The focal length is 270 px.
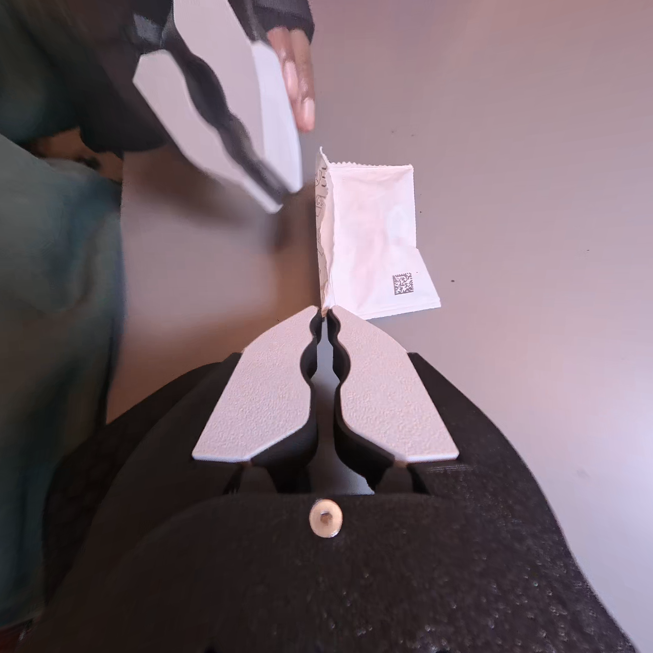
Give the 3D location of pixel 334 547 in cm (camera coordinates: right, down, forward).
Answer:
(0.1, 3.7, 4.6)

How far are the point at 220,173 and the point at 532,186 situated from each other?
173mm

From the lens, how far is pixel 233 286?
0.20 metres

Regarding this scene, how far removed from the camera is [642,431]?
117mm

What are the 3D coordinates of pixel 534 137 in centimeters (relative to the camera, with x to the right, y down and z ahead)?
(12.3, -11.2, 16.2)

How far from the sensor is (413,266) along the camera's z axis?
160mm

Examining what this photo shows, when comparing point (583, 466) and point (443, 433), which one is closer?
point (443, 433)

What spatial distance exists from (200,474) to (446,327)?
0.14 metres

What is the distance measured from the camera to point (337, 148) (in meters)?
0.20

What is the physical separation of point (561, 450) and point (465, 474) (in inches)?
3.99

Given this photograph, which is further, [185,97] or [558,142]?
[558,142]

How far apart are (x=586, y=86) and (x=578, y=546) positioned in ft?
0.79

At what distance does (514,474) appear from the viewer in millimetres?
60

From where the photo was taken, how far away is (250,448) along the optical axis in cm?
6.5

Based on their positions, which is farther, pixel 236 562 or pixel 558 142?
pixel 558 142

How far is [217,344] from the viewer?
7.71 inches

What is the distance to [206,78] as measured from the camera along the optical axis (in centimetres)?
13.8

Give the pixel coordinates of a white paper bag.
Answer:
(371, 240)
